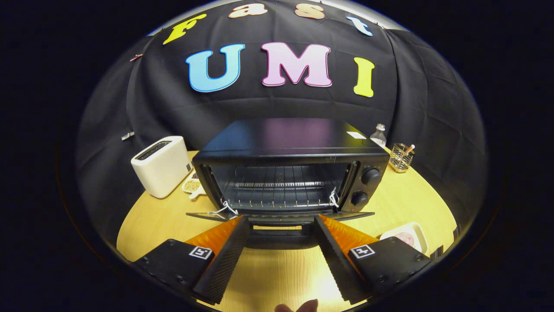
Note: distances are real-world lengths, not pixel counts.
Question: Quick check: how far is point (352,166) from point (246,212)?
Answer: 22.6 cm

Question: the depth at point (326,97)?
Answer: 66.6 cm

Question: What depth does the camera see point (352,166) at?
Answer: 21.4 cm

